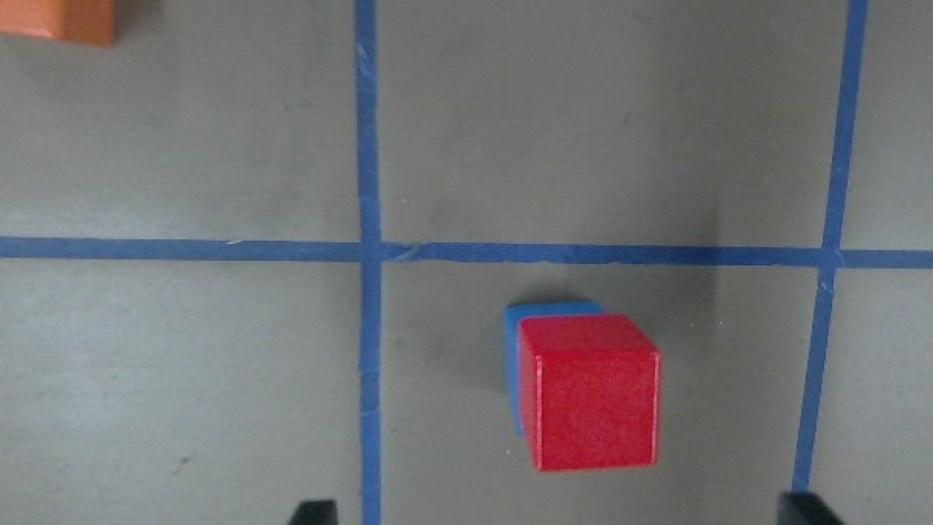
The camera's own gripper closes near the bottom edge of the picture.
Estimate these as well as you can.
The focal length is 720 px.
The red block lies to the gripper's right.
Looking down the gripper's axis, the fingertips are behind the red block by 114 mm.
